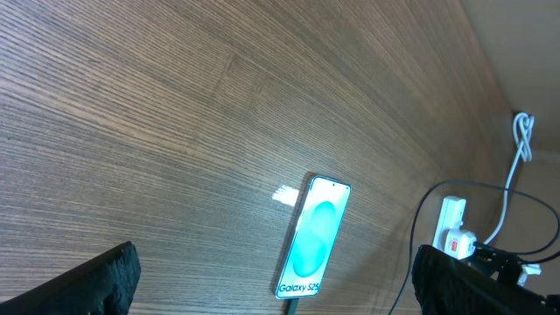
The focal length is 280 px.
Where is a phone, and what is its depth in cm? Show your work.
Pixel: (327, 193)
Endpoints: (294, 297), (332, 179)
Apparent size = sqrt((332 - 294)**2 + (297 - 179)**2) = 124 px
True size ~ 14.5 cm
Distance from the camera = focal length * true size / apparent size = 280 * 14.5 / 124 = 32.7 cm
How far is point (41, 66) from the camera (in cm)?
17.0
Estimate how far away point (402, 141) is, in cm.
42.0
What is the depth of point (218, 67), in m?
0.236
